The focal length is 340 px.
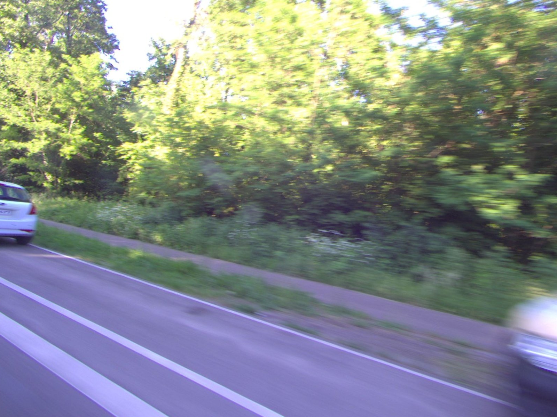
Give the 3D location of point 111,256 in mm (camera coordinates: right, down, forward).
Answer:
(-4415, 1219, 9246)

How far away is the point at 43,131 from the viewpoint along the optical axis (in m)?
22.3

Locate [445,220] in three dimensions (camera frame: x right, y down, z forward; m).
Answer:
(5.44, 0.38, 10.95)

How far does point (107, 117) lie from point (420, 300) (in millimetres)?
27750

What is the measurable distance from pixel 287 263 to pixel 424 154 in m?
5.72

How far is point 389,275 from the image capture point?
29.1 ft

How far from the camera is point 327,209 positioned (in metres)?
12.2

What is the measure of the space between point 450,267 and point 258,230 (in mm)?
5959

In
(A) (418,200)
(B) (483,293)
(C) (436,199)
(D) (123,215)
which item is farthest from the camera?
(D) (123,215)

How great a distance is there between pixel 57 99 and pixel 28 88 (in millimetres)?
1641

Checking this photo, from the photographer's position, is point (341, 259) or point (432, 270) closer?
point (432, 270)

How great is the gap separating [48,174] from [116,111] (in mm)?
7160

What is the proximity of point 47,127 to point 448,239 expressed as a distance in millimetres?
23793

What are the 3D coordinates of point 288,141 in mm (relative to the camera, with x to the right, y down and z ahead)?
(405, -2418, 12977)

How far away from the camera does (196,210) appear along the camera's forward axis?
14.0 meters

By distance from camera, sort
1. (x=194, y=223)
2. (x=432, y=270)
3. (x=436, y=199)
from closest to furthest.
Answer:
1. (x=432, y=270)
2. (x=436, y=199)
3. (x=194, y=223)

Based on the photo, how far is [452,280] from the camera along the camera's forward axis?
7933 millimetres

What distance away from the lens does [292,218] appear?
12.2m

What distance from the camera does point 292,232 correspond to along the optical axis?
11.2 meters

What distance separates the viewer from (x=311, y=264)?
9.44m

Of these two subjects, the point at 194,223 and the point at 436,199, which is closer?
the point at 436,199

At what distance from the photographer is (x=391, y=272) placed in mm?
9079

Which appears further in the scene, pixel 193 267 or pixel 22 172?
pixel 22 172
